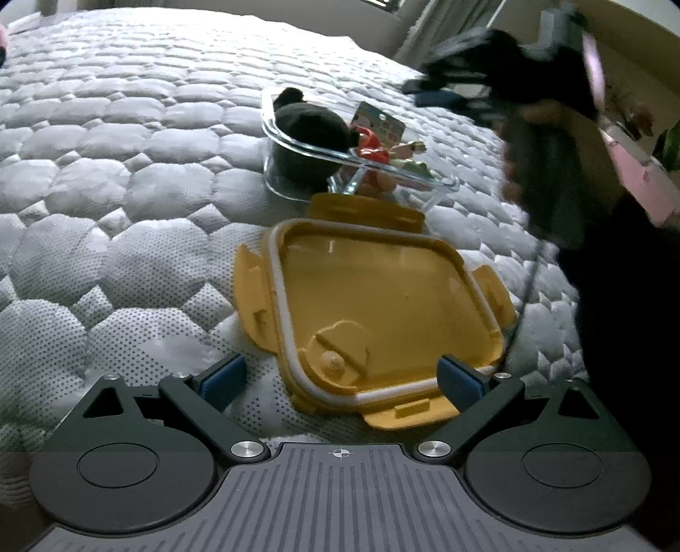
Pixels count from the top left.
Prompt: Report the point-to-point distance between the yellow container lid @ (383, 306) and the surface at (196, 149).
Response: 208 millimetres

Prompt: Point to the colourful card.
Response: (381, 121)

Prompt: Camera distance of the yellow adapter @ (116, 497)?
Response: not visible

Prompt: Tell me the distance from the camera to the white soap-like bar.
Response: not in frame

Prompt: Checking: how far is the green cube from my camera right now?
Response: not in view

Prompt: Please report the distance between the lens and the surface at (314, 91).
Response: 456 millimetres

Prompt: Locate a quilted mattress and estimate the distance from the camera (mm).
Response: (128, 170), 200 millimetres

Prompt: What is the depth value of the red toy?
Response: 281 millimetres

